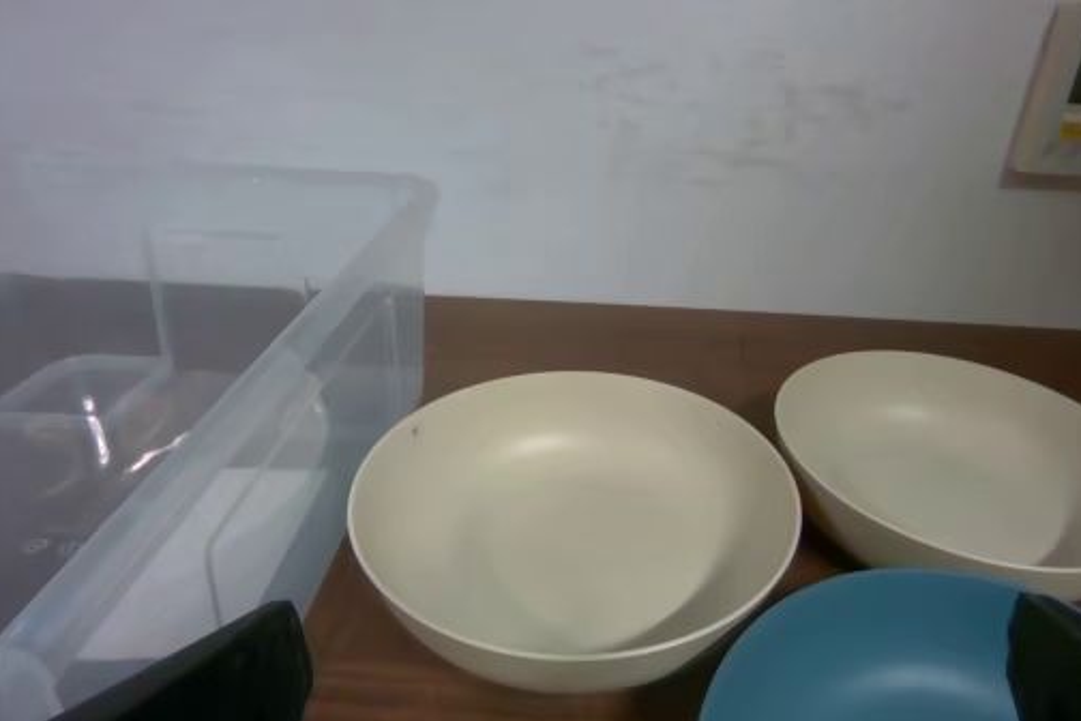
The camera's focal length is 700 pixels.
> The white bowl located at (573, 505) — how wide is it in reality?
A) 19 cm
B) 12 cm
A) 19 cm
> Give an estimate of the distance between the blue bowl located at (859, 685) and the white bowl located at (573, 505).
A) 12 cm
B) 24 cm
C) 17 cm
C) 17 cm
